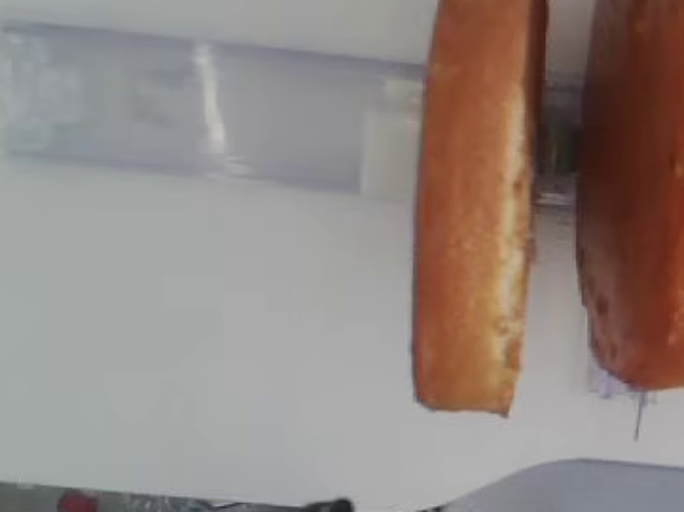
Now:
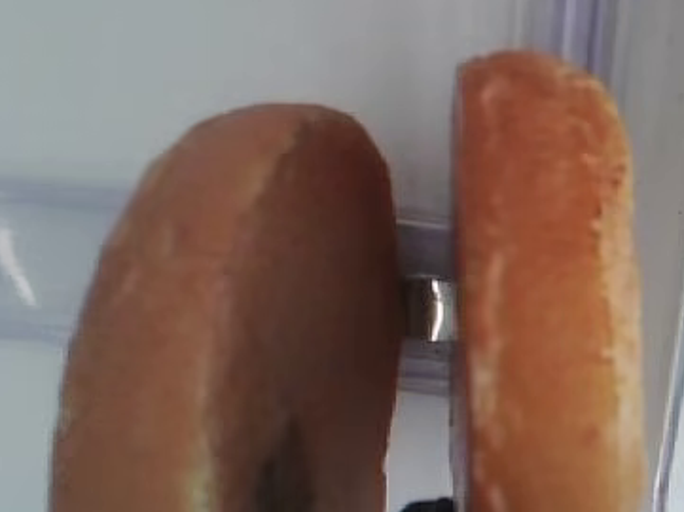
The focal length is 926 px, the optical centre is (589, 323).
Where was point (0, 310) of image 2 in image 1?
[200, 148]
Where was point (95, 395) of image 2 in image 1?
[447, 51]
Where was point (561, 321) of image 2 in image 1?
out of view
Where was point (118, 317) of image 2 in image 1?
[458, 6]
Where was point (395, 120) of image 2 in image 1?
out of view
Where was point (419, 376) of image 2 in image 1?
[538, 207]
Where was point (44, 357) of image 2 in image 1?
[231, 191]
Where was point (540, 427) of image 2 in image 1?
out of view
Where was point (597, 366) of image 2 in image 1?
out of view
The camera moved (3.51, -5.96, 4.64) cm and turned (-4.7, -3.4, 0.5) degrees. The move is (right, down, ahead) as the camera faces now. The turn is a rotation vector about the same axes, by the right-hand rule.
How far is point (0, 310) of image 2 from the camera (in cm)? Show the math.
In image 1: (200, 148)
Lens distortion: too large to triangulate
Estimated depth ~ 19.0 cm
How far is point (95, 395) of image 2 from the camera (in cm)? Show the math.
In image 1: (447, 51)
Lens distortion: small
Corrected for the turn = (447, 51) rotated by (4.7, 3.4, -0.5) degrees = (497, -30)
Parallax in y = -30 - 395 = -425 px
Pixels from centre = -30 - 323 = -353 px
Depth = (focal length * move down - pixels from centre * move ahead) / parallax = (926 * (-5.96) - (-353) * 4.64) / (-425) = (-5518.96 - (-1637.92)) / (-425) = -3881.04 / (-425) = 9.1 cm
